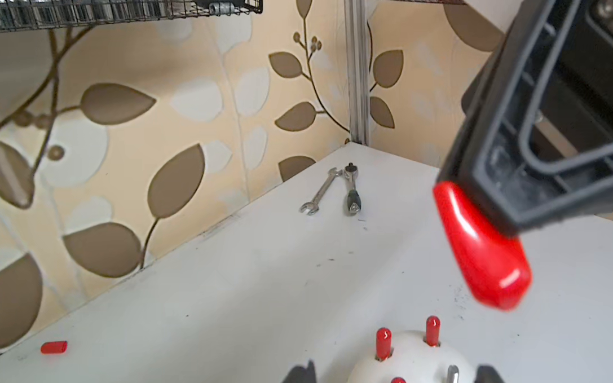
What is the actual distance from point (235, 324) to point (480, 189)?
0.467 metres

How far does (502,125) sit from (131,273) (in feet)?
2.063

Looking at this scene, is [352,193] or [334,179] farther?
[334,179]

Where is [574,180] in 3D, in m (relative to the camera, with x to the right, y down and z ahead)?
(0.058, -0.002, 0.071)

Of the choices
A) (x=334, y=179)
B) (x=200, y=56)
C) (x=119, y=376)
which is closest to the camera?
(x=119, y=376)

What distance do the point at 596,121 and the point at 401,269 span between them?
44.6 centimetres

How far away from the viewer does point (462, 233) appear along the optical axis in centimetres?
6.6

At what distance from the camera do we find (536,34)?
3.09 inches

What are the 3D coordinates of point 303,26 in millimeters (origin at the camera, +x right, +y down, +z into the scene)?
(1, -296, 725)

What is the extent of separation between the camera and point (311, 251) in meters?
0.580

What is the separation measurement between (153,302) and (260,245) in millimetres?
148

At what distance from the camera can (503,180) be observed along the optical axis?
0.068m

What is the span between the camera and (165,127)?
0.600 metres

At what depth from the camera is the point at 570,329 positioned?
39.5 centimetres

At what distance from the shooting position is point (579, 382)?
0.347 m

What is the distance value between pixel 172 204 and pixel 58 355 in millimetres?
215

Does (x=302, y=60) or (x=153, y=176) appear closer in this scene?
(x=153, y=176)

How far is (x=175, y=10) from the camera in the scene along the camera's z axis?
0.396 meters

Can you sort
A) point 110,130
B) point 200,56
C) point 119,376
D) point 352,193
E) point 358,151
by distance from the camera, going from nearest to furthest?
point 119,376, point 110,130, point 200,56, point 352,193, point 358,151

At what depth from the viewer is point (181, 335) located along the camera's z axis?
0.495m

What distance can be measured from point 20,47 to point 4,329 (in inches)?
11.75

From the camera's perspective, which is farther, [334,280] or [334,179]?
[334,179]

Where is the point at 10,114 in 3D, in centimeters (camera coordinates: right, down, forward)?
(-30.1, -7.9, 48.1)
